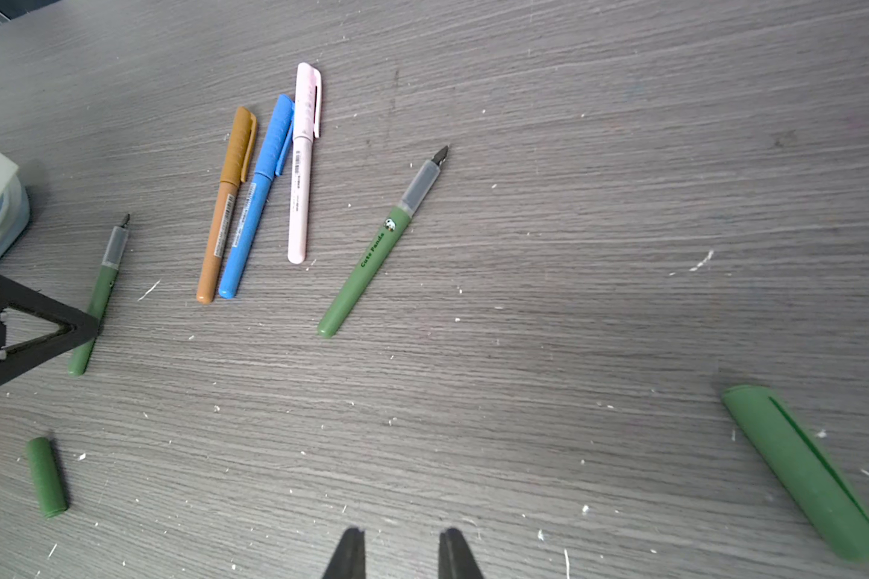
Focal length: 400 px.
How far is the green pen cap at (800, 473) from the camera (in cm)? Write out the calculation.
Actual size ≈ 2.0 cm
Edge pixels: (784, 486), (827, 454)
Apparent size = √((827 − 784)² + (486 − 454)²) = 54 px
Distance from the camera = focal length × actual size ÷ apparent size = 400 × 2.0 ÷ 54 = 14.8 cm
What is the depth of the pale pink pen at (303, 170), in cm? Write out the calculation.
Actual size ≈ 13.9 cm
Edge pixels: (299, 263), (309, 64)
Apparent size = √((309 − 299)² + (263 − 64)²) = 199 px
Distance from the camera = focal length × actual size ÷ apparent size = 400 × 13.9 ÷ 199 = 27.9 cm
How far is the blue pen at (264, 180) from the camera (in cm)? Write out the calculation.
Actual size ≈ 13.8 cm
Edge pixels: (229, 298), (290, 99)
Apparent size = √((290 − 229)² + (298 − 99)²) = 208 px
Distance from the camera = focal length × actual size ÷ apparent size = 400 × 13.8 ÷ 208 = 26.5 cm
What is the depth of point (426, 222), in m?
0.23
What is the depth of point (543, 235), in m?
0.20
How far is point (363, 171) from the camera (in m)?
0.26
